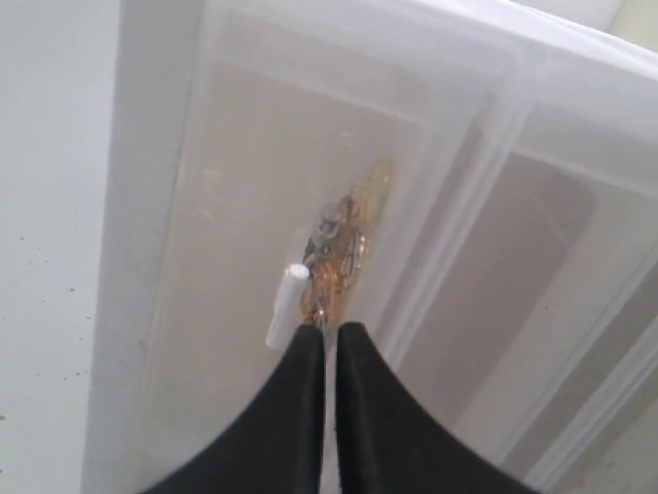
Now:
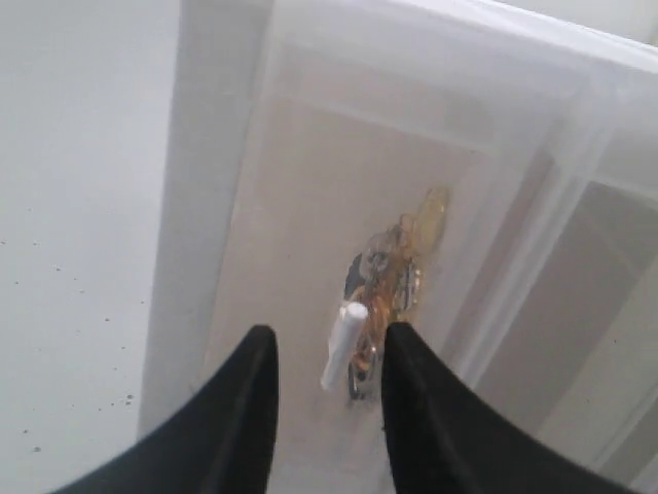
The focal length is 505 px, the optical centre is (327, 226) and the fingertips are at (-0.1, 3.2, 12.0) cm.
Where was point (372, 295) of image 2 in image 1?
[321, 261]
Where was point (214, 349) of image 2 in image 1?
[164, 307]
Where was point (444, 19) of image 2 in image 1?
out of view
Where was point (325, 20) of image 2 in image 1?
out of view
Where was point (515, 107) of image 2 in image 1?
[449, 82]
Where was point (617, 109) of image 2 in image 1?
[536, 85]
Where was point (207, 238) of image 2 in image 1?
[153, 198]
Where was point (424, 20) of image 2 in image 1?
out of view
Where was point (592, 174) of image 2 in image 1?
[513, 145]
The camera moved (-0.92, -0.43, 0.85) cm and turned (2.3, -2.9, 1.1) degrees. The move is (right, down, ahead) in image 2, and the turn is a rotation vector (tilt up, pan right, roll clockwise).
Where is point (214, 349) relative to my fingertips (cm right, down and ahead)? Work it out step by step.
Match in image 1: (164, 307)
Lens distortion: small
Without the rotation = (164, 307) rotated by (-2.3, 2.9, -1.1) degrees = (192, 329)
Disparity in x = 192 - 214 = -22 px
Pixels from centre = 192 - 327 = -135 px
Depth = (focal length × move right - pixels from centre × move ahead) / disparity = (505 × (-0.92) - (-135) × 0.85) / (-22) = (-464.6 - (-114.75)) / (-22) = -349.85 / (-22) = 15.9 cm
Right of the camera = (x - centre x) × depth / focal length = (214 - 327) × 15.9 / 505 = -3.6 cm
Down from the camera = (y - centre y) × depth / focal length = (349 - 226) × 15.9 / 505 = 3.9 cm
Offset = (right, down, depth) - fingertips = (-3.6, 3.9, 15.9) - (-0.1, 3.2, 12.0) = (-3.5, 0.7, 3.9) cm
Between the fingers? no
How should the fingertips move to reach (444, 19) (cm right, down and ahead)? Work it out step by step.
Match in image 1: out of view, so can't triangulate
Estimated depth ≈ 12.2 cm
Right of the camera = (x - centre x) × depth / focal length = (444 - 327) × 12.2 / 505 = 2.8 cm
Down from the camera = (y - centre y) × depth / focal length = (19 - 226) × 12.2 / 505 = -5.0 cm
Offset = (right, down, depth) - fingertips = (2.8, -5.0, 12.2) - (-0.1, 3.2, 12.0) = (2.9, -8.2, 0.2) cm
Between the fingers? no
